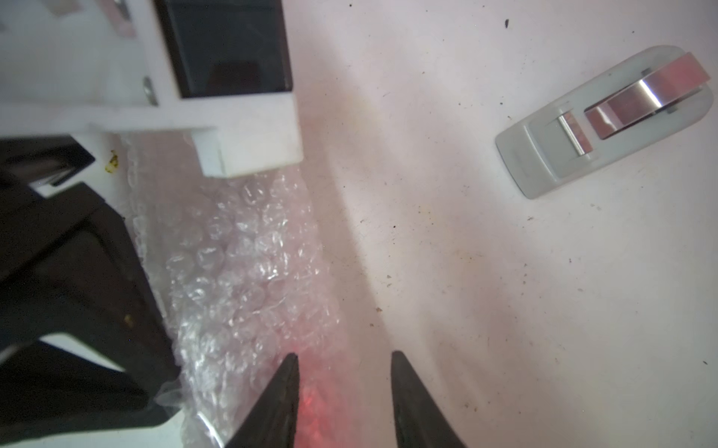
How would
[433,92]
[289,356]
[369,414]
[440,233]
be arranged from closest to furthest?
1. [289,356]
2. [369,414]
3. [440,233]
4. [433,92]

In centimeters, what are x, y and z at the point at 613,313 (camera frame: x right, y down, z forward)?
(19.3, 6.0, 18.3)

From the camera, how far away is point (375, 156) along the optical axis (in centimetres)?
17.8

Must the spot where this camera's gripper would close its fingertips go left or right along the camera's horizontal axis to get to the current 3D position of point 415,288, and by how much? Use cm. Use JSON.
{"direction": "right", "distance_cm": 4.3}

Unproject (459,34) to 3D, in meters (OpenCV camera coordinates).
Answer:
(0.093, -0.148, 0.210)

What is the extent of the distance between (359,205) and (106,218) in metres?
0.123

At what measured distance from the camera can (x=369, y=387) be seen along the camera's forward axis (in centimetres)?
15.2

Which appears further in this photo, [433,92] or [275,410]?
[433,92]

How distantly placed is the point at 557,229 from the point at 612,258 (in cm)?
4.8

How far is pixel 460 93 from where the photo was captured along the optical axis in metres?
0.199

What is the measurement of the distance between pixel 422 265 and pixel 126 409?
158mm

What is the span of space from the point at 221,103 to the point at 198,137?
0.038 ft

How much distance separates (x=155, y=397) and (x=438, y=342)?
0.487ft

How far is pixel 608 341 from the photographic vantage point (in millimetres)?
178

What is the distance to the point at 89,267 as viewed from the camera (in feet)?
0.243

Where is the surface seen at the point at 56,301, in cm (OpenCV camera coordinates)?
(-8.3, 2.0, 7.1)

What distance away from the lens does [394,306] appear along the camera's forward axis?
0.162 meters

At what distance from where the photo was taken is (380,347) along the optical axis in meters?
0.156

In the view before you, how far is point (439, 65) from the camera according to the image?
0.660 feet

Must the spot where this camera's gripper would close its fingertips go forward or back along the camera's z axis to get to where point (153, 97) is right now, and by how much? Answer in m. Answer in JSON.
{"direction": "back", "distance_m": 0.034}

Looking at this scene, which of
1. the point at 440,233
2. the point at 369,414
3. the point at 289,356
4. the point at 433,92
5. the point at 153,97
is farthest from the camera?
the point at 433,92

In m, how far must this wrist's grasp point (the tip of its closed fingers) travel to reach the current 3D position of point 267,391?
0.033

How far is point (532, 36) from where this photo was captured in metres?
0.221

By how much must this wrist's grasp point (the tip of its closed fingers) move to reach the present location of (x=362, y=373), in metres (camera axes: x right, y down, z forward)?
(0.008, 0.034, 0.057)

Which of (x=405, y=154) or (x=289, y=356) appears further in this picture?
(x=405, y=154)

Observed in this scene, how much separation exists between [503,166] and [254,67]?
0.625 feet

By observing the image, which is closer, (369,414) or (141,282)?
(141,282)
